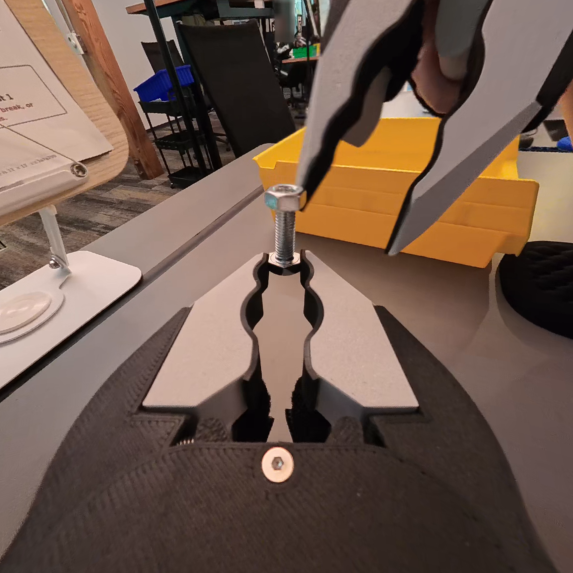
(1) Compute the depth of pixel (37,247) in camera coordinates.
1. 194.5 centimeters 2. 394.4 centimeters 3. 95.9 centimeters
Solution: 1.
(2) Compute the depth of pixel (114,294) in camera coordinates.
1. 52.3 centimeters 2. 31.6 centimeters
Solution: 2.
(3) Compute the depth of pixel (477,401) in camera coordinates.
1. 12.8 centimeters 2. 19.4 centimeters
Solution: 2.
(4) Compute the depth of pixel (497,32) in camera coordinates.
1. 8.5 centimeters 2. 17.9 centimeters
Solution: 1.
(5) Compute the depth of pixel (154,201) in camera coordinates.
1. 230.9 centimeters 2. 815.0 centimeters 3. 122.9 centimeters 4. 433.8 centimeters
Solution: 1.
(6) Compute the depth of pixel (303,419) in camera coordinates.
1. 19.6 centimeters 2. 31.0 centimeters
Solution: 1.
